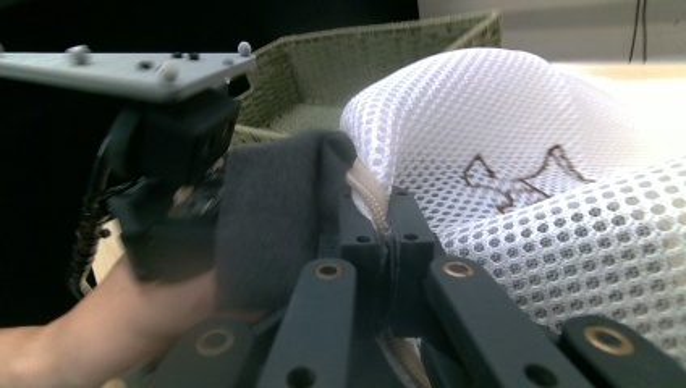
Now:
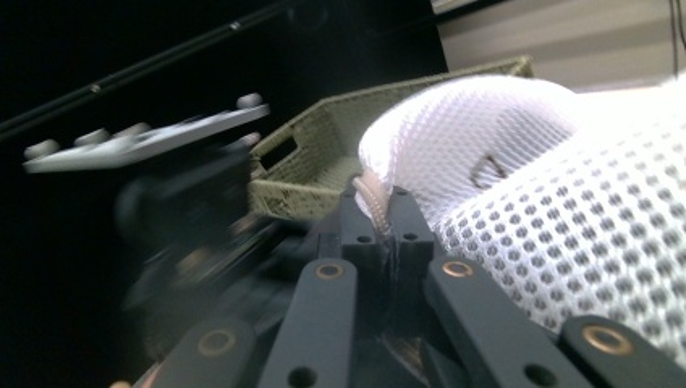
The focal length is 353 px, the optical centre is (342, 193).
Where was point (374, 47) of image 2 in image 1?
out of view
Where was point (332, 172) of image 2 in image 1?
[286, 118]
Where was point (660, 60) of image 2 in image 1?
[621, 42]
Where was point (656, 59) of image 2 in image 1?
[617, 40]
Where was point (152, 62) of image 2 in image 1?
out of view
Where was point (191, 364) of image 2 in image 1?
on the gripper
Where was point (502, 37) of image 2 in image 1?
out of view
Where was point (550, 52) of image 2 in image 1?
[522, 21]
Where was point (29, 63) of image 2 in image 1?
out of view
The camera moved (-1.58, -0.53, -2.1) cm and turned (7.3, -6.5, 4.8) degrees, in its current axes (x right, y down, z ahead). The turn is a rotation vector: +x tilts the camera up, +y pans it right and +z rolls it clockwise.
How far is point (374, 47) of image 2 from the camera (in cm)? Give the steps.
Match in image 1: out of view, so can't triangulate
Estimated depth ≈ 150.2 cm
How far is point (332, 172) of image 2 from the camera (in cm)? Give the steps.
Match in image 1: (286, 118)
Lens distortion: small
With the camera's turn undone = (286, 118) rotated by (-7.3, 6.5, -4.8) degrees = (323, 168)
Disparity in x = 323 − 332 = -9 px, too small to triangulate
Estimated depth ≈ 65.8 cm
